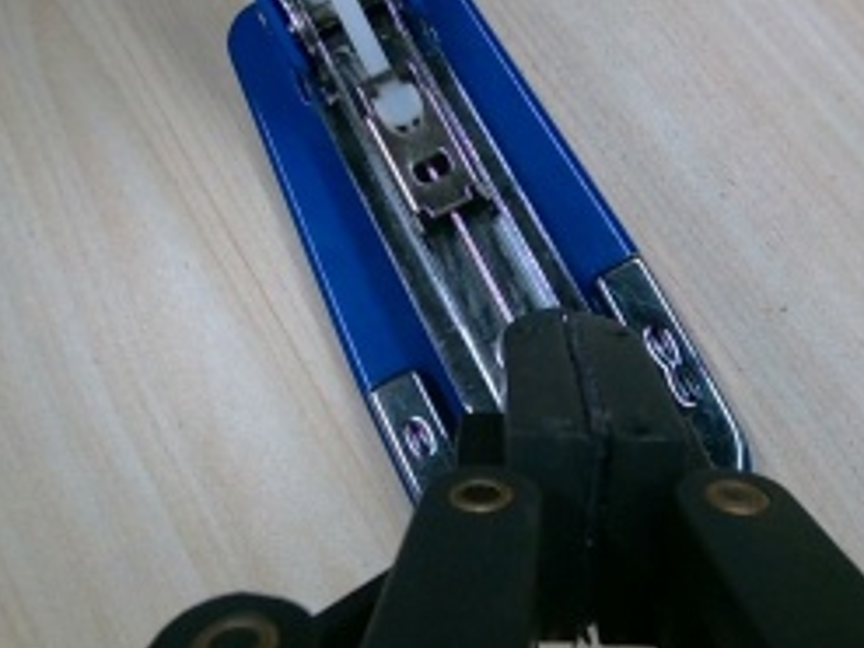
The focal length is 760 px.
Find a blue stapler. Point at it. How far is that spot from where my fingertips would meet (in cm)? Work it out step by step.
Where the fingertips would meet: pixel (559, 373), depth ≈ 11.2 cm
Blue stapler: pixel (459, 232), depth ≈ 13.5 cm
Forward = object depth - fingertip depth = 13.5 - 11.2 = 2.3 cm
Right of the fingertips ≈ -1.6 cm
Down from the fingertips ≈ -2.4 cm
Total distance = √(forward² + right² + down²) = √(2.3² + (-1.6)² + (-2.4)²) = 3.7 cm
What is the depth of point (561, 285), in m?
0.14
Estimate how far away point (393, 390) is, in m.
0.14
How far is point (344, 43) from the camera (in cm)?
13.3
